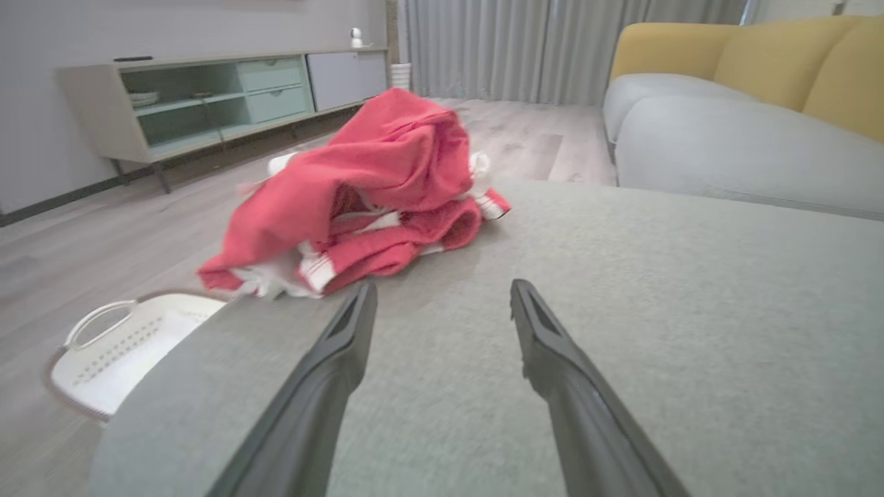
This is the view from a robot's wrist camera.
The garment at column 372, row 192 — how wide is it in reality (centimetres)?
9.9 cm
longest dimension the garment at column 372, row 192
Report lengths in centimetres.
It comes to about 21.9 cm.
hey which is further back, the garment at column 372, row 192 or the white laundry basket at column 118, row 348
The white laundry basket is further.
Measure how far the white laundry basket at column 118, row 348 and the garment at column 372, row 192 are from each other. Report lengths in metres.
About 0.625 m.
